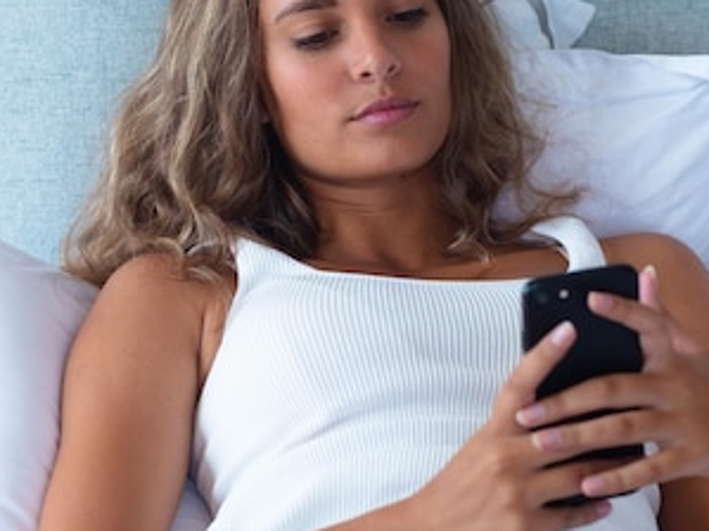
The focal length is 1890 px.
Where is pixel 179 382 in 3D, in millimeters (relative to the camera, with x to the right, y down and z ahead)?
(-134, 90, 1444)

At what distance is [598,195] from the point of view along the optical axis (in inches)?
67.2

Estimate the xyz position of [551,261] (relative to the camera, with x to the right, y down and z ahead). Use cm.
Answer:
(17, 0, 159)

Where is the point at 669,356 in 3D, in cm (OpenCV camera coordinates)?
(20, 6, 117)

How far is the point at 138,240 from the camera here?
1570 millimetres

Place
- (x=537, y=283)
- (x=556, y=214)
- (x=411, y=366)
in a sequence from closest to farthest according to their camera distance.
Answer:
(x=537, y=283)
(x=411, y=366)
(x=556, y=214)

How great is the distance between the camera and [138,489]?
1372 mm

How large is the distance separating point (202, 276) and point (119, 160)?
18 centimetres

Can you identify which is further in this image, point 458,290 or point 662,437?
point 458,290

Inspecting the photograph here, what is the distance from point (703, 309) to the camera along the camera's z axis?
5.07 ft

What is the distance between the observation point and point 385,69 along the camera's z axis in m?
1.51

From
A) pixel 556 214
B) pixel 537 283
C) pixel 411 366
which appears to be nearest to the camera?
pixel 537 283

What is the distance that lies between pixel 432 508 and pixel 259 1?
563 mm

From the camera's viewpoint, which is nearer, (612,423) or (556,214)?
(612,423)

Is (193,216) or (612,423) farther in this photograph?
(193,216)

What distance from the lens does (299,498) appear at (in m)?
1.33

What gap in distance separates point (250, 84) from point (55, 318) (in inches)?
10.0

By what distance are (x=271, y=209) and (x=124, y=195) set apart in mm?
129

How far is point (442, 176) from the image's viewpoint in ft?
5.44

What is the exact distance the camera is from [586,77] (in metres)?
1.72

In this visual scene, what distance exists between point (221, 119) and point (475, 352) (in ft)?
1.05

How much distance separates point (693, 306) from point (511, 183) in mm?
205

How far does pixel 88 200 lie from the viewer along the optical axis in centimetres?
169
